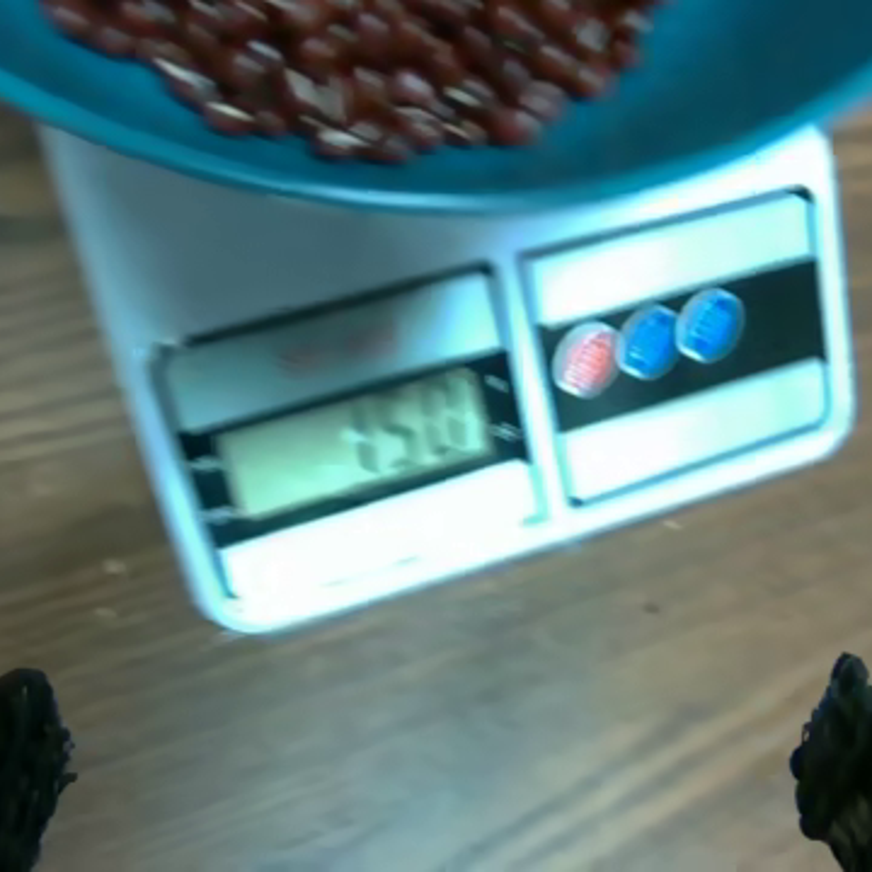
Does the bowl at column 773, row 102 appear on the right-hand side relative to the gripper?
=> yep
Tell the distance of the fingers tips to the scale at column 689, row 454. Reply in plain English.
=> Distance from the claw tips to the scale at column 689, row 454 is estimated at 0.103 meters.
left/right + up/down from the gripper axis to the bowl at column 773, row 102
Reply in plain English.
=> Aligning the claw with the bowl at column 773, row 102 in gripper coordinates takes 0.037 meters right and 0.068 meters up.
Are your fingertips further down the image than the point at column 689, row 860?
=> Nope.
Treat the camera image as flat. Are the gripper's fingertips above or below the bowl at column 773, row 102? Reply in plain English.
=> In the camera image, the gripper's fingertips are below the bowl at column 773, row 102.
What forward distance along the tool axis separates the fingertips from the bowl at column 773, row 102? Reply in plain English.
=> The axial distance from the jaws to the bowl at column 773, row 102 is 0.023 meters.
